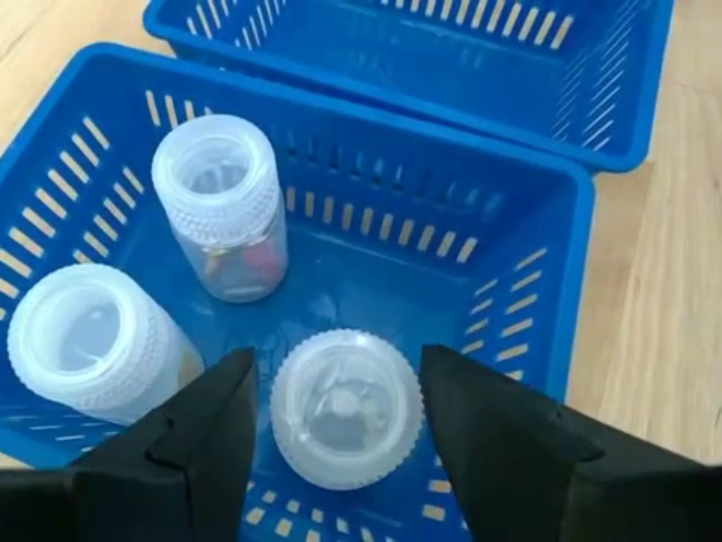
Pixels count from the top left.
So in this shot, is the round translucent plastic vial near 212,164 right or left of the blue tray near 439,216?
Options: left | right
left
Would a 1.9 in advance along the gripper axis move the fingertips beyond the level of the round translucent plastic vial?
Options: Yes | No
Yes
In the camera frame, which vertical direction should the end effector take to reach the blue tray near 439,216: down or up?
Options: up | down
up
